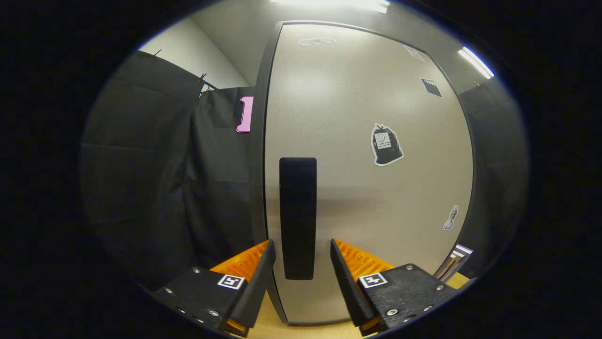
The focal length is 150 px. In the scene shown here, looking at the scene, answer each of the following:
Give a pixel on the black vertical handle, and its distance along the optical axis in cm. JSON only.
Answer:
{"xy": [298, 217], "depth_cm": 13.8}

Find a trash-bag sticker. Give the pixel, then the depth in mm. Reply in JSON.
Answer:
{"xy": [386, 144], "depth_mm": 149}

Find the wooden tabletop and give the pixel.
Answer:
(263, 320)

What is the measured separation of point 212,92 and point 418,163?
1.32m

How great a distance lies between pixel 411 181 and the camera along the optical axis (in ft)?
0.50

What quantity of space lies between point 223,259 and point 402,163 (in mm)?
1022

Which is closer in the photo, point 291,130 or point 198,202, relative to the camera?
point 291,130

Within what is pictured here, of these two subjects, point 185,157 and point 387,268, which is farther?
point 185,157

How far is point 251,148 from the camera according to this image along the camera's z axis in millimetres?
146

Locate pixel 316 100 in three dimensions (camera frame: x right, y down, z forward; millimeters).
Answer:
(12, -93, 147)

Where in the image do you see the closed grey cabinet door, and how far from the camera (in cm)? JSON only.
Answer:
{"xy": [367, 197], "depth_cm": 15.0}

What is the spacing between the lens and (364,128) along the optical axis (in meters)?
0.15

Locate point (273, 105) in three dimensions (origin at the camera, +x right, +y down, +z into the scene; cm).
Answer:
(-3.3, -8.5, 14.6)

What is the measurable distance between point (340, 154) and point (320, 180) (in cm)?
3.5

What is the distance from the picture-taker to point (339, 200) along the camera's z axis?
5.87 inches

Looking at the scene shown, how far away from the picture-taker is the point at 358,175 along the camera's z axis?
0.15 metres

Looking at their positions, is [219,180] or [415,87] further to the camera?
[219,180]

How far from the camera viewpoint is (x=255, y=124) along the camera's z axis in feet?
0.48

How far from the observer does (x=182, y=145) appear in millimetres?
774

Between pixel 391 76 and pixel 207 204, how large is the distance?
0.97 metres

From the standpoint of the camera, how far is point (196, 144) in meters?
0.79
